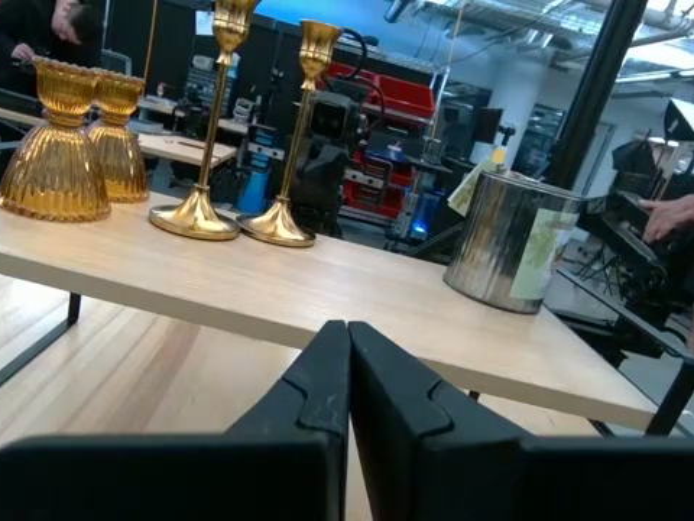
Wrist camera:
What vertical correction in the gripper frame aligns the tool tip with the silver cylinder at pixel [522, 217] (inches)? Move the gripper 0.9in down.
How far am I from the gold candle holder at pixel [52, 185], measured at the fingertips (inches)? Close to 10.0in.
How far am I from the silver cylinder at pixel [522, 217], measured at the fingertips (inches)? Close to 10.2in.
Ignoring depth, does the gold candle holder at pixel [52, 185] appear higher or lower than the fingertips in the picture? The gold candle holder at pixel [52, 185] is higher in the picture.
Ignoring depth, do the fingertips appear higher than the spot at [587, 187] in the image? No.
